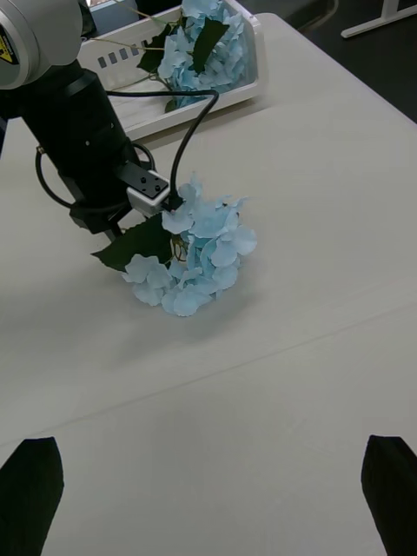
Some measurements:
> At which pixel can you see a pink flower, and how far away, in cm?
This photo doesn't show any pink flower.
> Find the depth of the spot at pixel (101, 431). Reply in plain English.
Close to 35.3 cm.
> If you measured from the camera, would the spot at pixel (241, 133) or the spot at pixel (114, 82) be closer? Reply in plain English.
The spot at pixel (241, 133) is in front.
